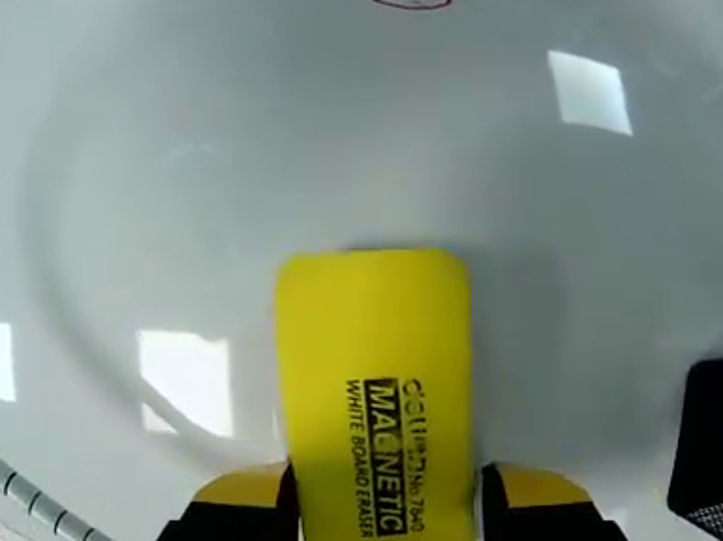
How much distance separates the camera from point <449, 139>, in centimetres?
12.9 centimetres

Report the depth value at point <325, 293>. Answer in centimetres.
10.0 centimetres

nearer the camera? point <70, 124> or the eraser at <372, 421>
the eraser at <372, 421>

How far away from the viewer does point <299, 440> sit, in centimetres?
9.9 centimetres

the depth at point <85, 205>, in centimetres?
12.8 centimetres

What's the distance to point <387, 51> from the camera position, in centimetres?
13.3 centimetres

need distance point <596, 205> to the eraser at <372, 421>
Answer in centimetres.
11.0 centimetres

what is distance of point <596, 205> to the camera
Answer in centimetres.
12.7 centimetres

